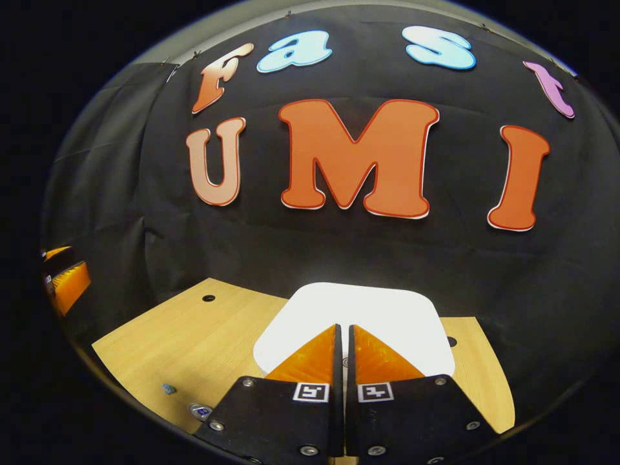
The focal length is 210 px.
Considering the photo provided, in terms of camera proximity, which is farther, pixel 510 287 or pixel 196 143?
pixel 196 143

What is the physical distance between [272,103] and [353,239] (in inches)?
18.23

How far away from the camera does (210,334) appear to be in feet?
1.515

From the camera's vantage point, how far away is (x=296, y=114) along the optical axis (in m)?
0.431

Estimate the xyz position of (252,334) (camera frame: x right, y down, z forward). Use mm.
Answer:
(-167, 307, 480)

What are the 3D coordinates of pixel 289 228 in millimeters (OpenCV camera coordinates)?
(-57, -11, 555)

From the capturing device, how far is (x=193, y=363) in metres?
0.338

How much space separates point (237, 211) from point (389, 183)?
0.441m

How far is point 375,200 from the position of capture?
1.416ft

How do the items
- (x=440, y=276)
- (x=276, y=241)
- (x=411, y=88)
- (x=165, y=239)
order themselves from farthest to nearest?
(x=165, y=239) > (x=276, y=241) > (x=440, y=276) > (x=411, y=88)

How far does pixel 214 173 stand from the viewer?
59.7 centimetres

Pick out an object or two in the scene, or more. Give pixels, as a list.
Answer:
- lid (357, 307)

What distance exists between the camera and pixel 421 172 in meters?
0.369

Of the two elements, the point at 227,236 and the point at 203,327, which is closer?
the point at 203,327

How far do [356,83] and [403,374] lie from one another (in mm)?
549

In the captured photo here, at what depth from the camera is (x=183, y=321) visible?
48.8cm

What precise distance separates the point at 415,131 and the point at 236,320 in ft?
2.350

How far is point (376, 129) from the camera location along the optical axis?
1.228 feet
